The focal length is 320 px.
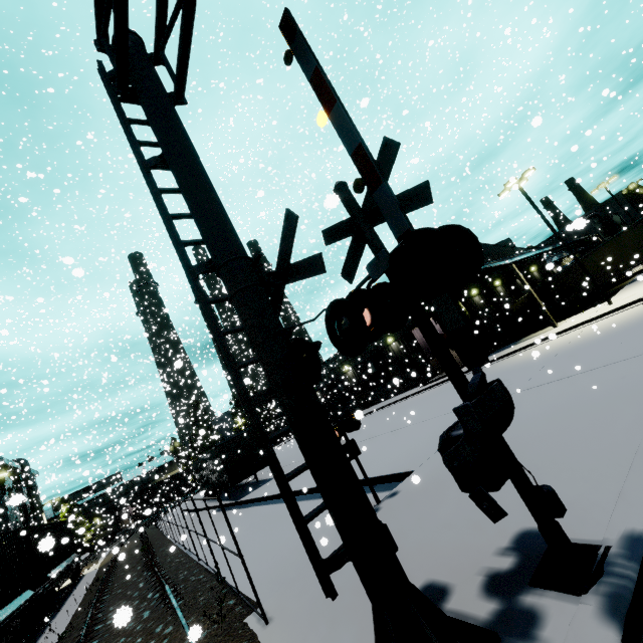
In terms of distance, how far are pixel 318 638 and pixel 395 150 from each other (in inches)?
246

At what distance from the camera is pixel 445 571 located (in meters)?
4.21

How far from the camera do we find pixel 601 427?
579cm

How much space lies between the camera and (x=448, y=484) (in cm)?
673

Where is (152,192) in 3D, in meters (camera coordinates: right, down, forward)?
(-2.45, -1.87, 4.65)

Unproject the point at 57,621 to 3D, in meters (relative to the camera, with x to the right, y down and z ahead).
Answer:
(-10.86, 12.35, 13.24)

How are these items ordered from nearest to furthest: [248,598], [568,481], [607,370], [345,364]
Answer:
[568,481] → [248,598] → [607,370] → [345,364]

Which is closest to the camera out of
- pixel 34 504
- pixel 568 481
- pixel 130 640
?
pixel 568 481

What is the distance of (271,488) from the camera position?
17.9 m

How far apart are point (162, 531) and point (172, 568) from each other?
641 inches

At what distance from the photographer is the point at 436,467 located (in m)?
8.03

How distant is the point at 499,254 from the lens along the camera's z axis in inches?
1463

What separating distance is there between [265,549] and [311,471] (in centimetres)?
793

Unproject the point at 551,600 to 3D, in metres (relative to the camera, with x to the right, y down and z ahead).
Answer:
(2.19, 2.66, 3.06)

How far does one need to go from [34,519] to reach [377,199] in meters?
64.7

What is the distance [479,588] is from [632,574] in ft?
4.79

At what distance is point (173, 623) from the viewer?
696cm

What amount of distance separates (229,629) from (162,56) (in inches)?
375

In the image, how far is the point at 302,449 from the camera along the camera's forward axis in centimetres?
342

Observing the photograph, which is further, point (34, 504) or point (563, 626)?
point (34, 504)

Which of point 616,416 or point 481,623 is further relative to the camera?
point 616,416

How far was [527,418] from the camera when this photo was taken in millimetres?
8102

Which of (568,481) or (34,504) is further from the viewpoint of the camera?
(34,504)
